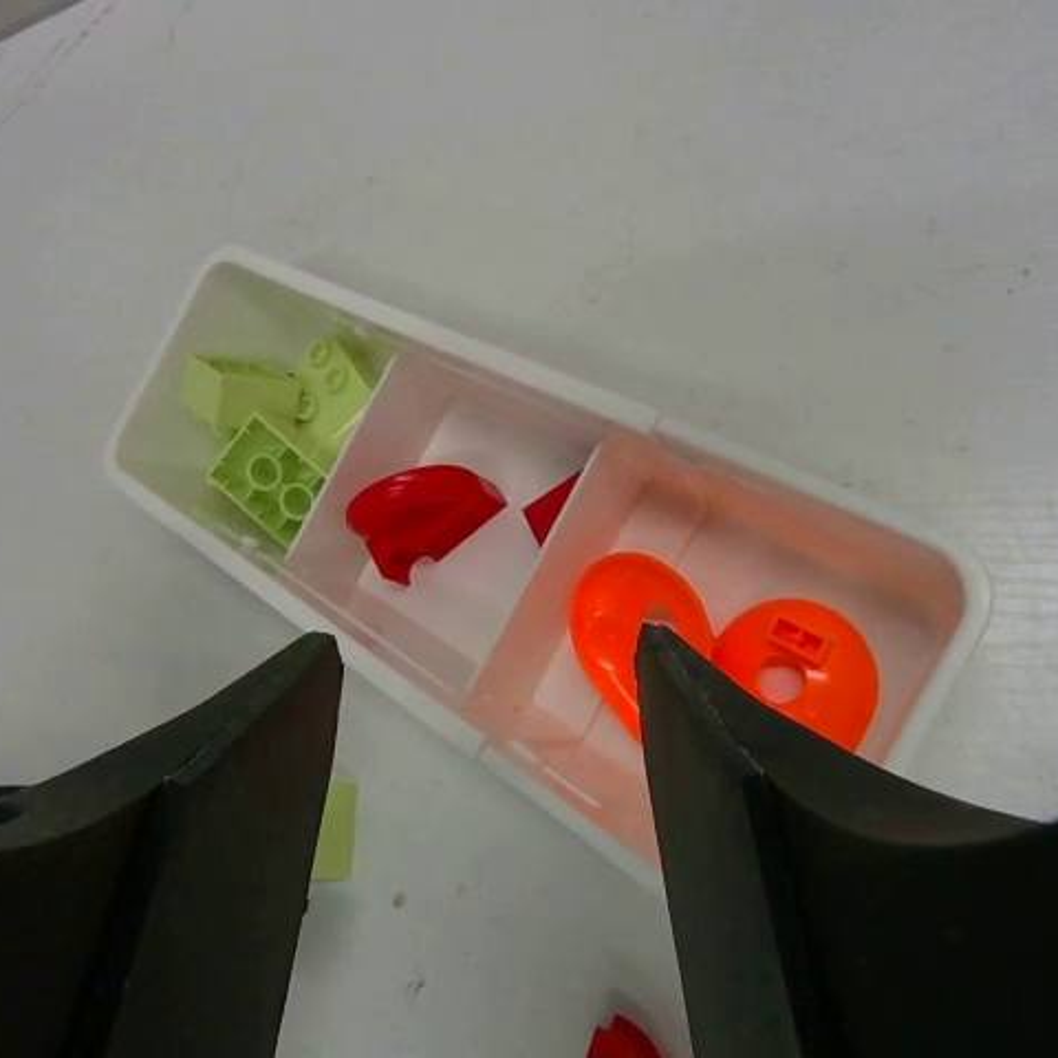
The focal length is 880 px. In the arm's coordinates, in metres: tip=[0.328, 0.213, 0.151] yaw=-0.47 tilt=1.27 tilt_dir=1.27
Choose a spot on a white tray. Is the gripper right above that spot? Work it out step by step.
White tray: pixel (466, 644)
Spot straight below the gripper: (712, 731)
Gap right in the picture ≈ -0.080 m
Gap up in the picture ≈ 0.034 m
Picture right, in the arm's axes = (cos(yaw), sin(yaw)) = (cos(-0.47), sin(-0.47)) = (0.892, -0.453)
Picture up, in the arm's axes = (-sin(yaw), cos(yaw)) = (0.453, 0.892)
Move = gap right × picture right + gap up × picture up = -0.080 × (0.892, -0.453) + 0.034 × (0.453, 0.892) = (-0.056, 0.067) m
Goal = tip + move = (0.328, 0.213) + (-0.056, 0.067) = (0.272, 0.280) m
Distance to move = √((-0.056)² + 0.067²) = 0.087 m
Lined up (within 0.02 m)? 0.087 ≥ 0.02, so no
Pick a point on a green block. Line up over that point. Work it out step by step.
Green block: pixel (221, 386)
Spot straight below the gripper: (712, 731)
Gap right in the picture ≈ -0.144 m
Gap up in the picture ≈ 0.122 m
Picture right, in the arm's axes = (cos(yaw), sin(yaw)) = (cos(-0.47), sin(-0.47)) = (0.892, -0.453)
Picture up, in the arm's axes = (-sin(yaw), cos(yaw)) = (0.453, 0.892)
Move = gap right × picture right + gap up × picture up = -0.144 × (0.892, -0.453) + 0.122 × (0.453, 0.892) = (-0.073, 0.174) m
Goal = tip + move = (0.328, 0.213) + (-0.073, 0.174) = (0.255, 0.387) m
Distance to move = √((-0.073)² + 0.174²) = 0.189 m
Lined up before moving (within 0.02 m)? 0.189 ≥ 0.02, so no
